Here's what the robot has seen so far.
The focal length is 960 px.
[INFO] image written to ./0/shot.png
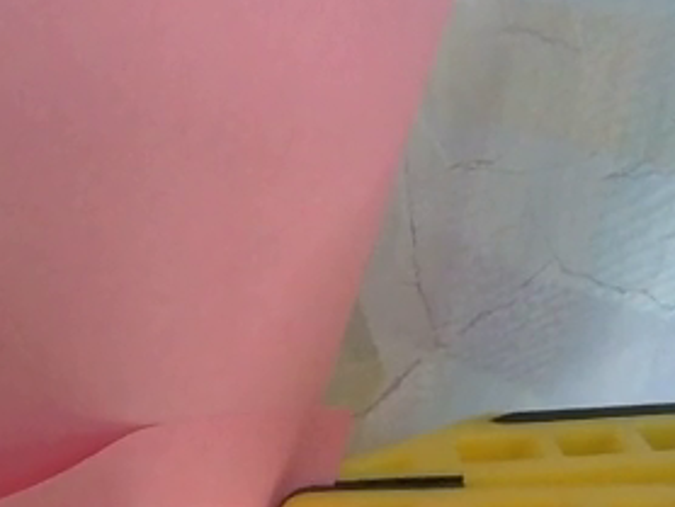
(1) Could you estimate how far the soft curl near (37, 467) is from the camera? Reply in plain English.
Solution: That's 7.9 centimetres.
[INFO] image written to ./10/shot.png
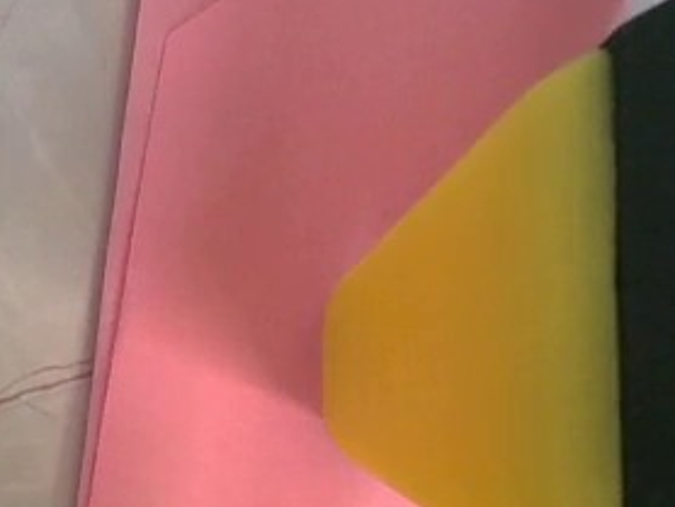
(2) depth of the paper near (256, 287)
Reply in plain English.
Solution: I'd estimate 9.9 centimetres.
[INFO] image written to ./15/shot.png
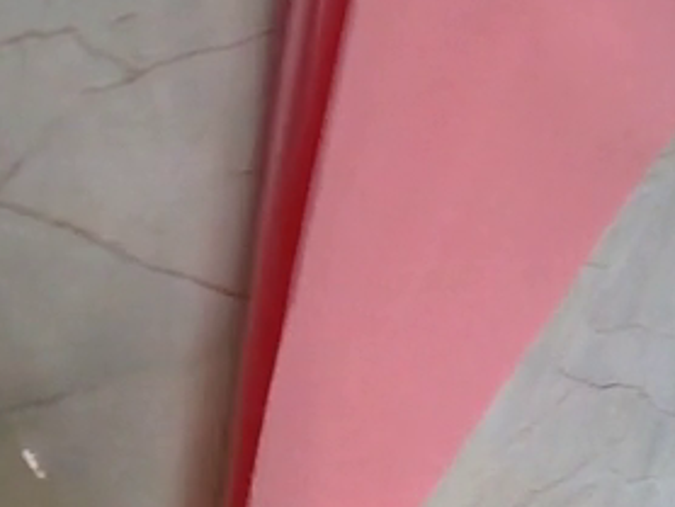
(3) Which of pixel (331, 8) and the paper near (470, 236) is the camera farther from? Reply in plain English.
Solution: I think the paper near (470, 236).
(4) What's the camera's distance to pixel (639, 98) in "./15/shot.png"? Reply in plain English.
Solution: That's 12.8 centimetres.
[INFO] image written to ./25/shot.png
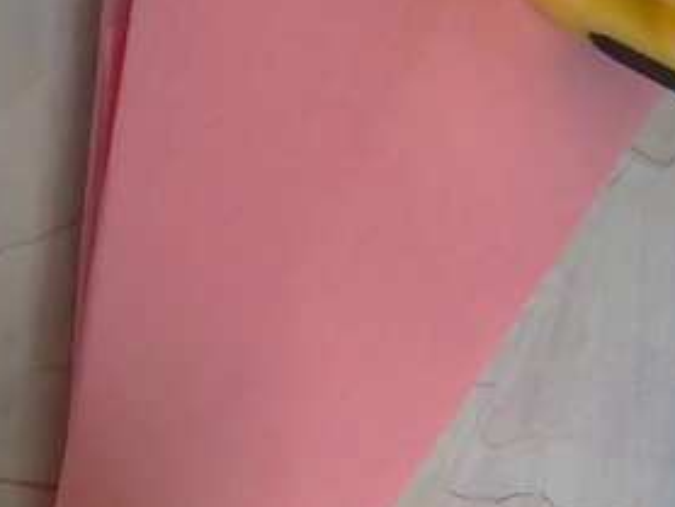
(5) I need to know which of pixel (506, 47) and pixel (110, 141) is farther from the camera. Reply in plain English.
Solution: pixel (506, 47)
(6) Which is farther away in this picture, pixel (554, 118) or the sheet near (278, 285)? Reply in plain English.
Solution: Pixel (554, 118), by depth.
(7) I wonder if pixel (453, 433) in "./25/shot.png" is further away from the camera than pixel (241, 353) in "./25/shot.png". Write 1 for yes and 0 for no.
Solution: 1
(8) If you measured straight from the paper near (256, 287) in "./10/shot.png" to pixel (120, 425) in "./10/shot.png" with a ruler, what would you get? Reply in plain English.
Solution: Somewhere around 2.1 centimetres.
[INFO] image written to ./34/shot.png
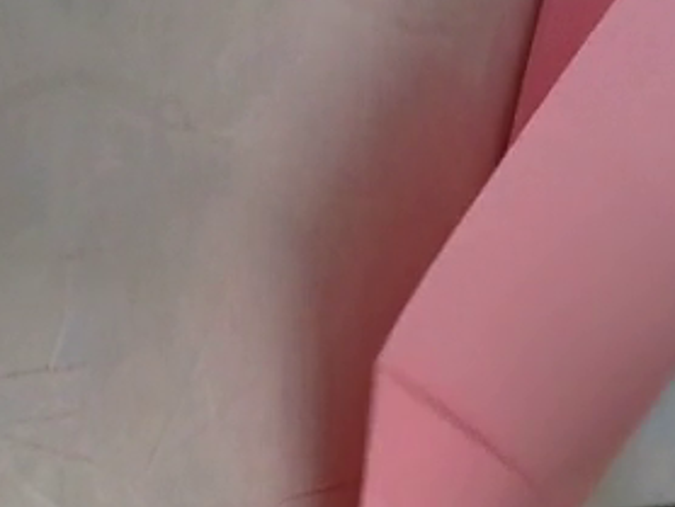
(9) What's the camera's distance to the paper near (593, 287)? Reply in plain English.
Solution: Around 21.7 centimetres.
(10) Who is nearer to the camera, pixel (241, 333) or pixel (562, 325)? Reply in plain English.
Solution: Pixel (241, 333) sits closer.
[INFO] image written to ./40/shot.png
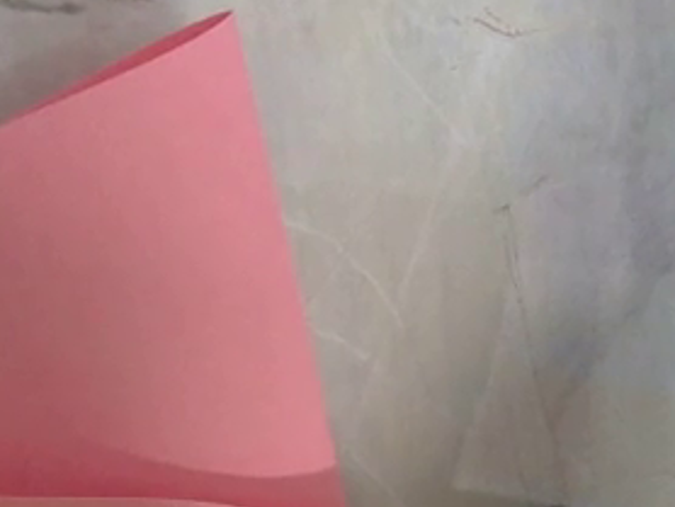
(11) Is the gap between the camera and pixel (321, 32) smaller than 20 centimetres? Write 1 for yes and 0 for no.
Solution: 1
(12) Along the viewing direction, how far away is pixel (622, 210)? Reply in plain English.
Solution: Estimated at 17.3 centimetres.
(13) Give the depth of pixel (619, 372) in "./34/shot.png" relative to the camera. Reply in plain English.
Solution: Maybe 22.9 centimetres.
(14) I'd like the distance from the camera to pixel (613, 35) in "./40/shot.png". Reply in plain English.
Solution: Close to 16.3 centimetres.
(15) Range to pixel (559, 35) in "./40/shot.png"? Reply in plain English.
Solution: The camera is 15.0 centimetres from pixel (559, 35) in "./40/shot.png".
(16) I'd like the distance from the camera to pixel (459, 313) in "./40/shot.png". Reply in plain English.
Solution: Depth: 13.8 centimetres.
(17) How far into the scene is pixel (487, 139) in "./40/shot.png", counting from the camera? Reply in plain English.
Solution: That's 13.8 centimetres.
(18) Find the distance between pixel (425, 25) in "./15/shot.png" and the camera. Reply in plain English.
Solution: Roughly 9.5 centimetres.
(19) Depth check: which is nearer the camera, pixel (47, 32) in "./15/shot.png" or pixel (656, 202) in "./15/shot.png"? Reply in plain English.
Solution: Pixel (47, 32) in "./15/shot.png", by the look of it.
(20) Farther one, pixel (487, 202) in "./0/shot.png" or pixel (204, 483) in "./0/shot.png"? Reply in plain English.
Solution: Probably pixel (487, 202) in "./0/shot.png".
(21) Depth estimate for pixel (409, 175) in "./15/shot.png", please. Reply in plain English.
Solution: Roughly 9.8 centimetres from the viewpoint.
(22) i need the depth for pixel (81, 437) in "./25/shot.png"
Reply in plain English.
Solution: It's 7.3 centimetres away.
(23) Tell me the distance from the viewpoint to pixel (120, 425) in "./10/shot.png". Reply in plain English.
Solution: Roughly 8.7 centimetres.
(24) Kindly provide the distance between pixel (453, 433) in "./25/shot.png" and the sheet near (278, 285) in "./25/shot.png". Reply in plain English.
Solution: Roughly 4.2 centimetres.
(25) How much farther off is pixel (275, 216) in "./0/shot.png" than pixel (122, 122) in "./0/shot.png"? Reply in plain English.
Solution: 2.1 centimetres, approximately.
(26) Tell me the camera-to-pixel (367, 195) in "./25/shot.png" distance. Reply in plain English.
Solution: 9.6 centimetres or so.
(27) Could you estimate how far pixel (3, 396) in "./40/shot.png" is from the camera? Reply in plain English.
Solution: Its depth is about 7.7 centimetres.
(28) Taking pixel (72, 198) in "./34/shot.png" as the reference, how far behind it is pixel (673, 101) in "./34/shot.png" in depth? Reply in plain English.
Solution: About 9.0 centimetres further away.
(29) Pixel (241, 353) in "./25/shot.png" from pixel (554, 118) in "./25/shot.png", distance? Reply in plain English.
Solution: It comes to 5.5 centimetres.
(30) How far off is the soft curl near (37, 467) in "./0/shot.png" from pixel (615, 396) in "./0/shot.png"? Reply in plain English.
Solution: It comes to 17.7 centimetres.
